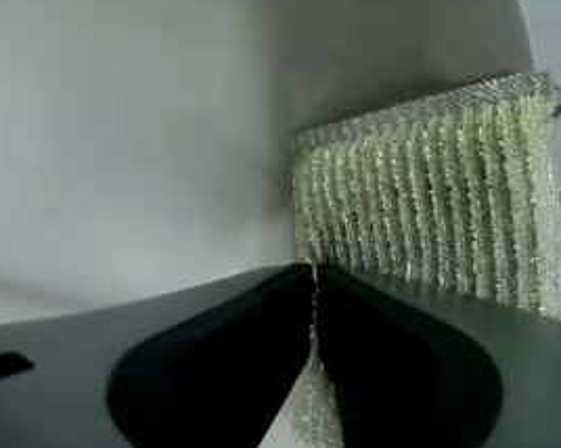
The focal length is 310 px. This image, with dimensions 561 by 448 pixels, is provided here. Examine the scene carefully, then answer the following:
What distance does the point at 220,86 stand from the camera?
0.126 metres

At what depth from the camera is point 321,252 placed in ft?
0.424

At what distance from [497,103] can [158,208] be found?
0.444 feet

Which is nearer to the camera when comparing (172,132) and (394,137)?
(394,137)

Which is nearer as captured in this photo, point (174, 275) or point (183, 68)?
point (183, 68)

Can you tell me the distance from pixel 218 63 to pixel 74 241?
0.096 metres

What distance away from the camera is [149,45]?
4.49 inches

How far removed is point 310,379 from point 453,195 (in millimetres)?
92

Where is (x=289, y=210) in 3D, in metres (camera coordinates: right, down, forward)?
(0.004, -0.006, 0.143)

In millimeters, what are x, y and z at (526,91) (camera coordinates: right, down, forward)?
(78, -37, 76)

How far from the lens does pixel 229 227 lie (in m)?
0.143

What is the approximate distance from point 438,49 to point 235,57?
0.268 feet

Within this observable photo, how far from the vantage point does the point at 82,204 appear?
0.411 ft

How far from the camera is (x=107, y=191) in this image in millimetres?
127

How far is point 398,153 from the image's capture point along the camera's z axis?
106 mm

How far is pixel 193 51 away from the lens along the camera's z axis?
117 millimetres
